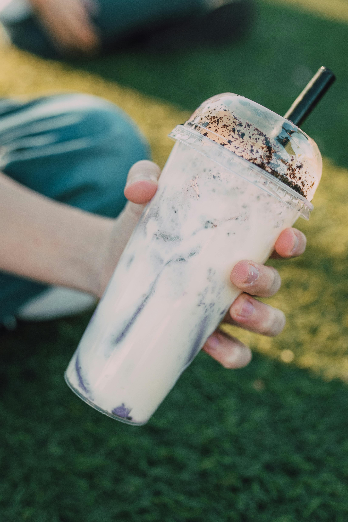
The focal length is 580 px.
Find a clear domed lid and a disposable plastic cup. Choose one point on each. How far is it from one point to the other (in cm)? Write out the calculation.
Clear domed lid: pixel (261, 139), depth ≈ 31.4 cm
Disposable plastic cup: pixel (190, 255), depth ≈ 32.8 cm
Gap in the image plane ≈ 7.4 cm
Depth gap = 32.8 - 31.4 = 1.4 cm
Distance = √(gap in the image plane² + depth gap²) = √(7.4² + 1.4²) = 7.5 cm
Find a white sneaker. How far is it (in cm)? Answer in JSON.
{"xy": [55, 304], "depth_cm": 56.4}
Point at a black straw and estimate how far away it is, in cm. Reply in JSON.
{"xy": [310, 96], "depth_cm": 35.2}
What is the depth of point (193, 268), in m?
0.330
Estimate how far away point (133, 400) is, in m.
0.354
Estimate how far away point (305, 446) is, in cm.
48.7
